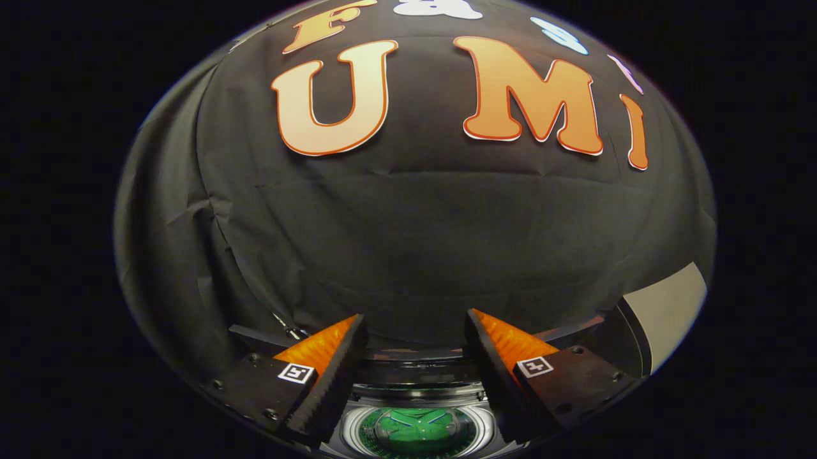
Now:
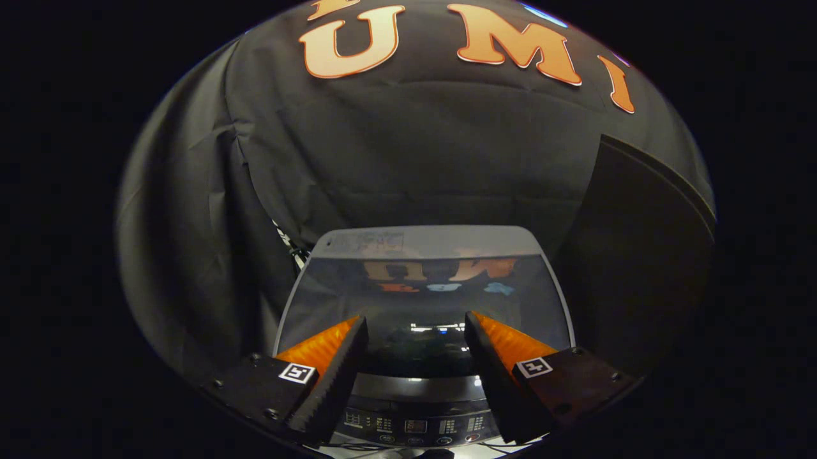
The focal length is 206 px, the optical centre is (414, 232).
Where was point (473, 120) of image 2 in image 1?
[476, 221]
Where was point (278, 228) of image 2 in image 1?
[270, 308]
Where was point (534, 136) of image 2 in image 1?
[541, 230]
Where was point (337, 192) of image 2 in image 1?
[328, 284]
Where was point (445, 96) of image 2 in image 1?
[444, 192]
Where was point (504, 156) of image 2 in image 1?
[506, 256]
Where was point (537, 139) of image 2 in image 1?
[544, 233]
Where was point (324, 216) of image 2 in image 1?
[317, 300]
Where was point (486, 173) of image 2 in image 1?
[485, 274]
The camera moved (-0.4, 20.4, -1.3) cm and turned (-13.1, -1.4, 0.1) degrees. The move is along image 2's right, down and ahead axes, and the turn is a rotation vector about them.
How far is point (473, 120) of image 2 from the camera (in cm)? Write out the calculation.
Same point in image 1: (476, 221)
Lens distortion: too large to triangulate
Estimated depth ~ 44.0 cm
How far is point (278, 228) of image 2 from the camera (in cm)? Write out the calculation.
Same point in image 1: (270, 308)
Lens distortion: too large to triangulate
Estimated depth ~ 65.3 cm
